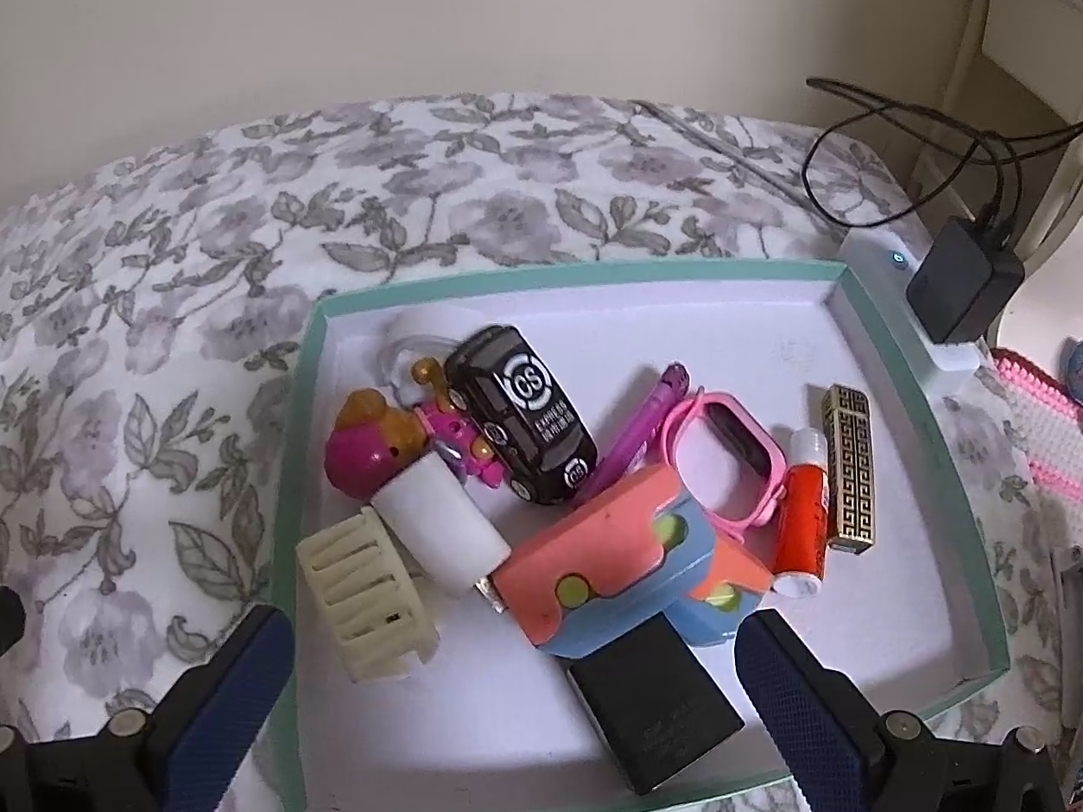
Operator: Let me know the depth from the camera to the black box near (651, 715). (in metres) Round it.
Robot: 0.15 m
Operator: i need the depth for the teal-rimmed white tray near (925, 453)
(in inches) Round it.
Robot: 8 in
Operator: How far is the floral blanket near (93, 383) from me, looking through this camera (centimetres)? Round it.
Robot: 27 cm
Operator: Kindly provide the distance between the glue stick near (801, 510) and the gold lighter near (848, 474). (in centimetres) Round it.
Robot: 4 cm
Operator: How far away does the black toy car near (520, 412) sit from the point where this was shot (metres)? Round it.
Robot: 0.18 m
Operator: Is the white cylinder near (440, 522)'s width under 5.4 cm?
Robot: yes
